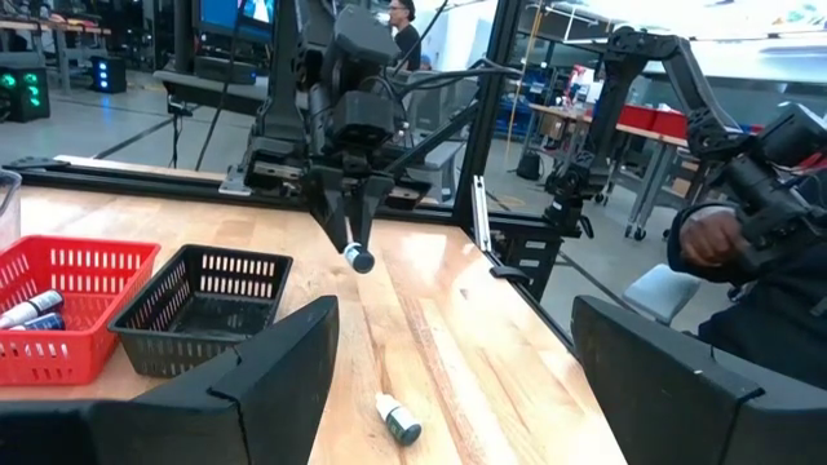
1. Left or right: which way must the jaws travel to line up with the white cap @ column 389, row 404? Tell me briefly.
I'd say left.
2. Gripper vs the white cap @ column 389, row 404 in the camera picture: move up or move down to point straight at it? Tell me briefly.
It's down.
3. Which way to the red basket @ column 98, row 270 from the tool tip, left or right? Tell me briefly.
Going by the photo, left.
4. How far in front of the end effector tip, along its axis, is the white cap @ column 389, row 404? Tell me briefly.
Approx. 173 millimetres.
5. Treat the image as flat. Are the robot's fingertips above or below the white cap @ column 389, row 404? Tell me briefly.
In the image, the robot's fingertips are above the white cap @ column 389, row 404.
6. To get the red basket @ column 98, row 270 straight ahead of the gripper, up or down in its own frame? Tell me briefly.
Move the gripper down.
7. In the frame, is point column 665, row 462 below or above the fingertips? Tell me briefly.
In the frame, point column 665, row 462 is below the fingertips.
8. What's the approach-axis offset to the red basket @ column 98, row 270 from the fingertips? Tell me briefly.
Roughly 274 millimetres ahead of the tips.
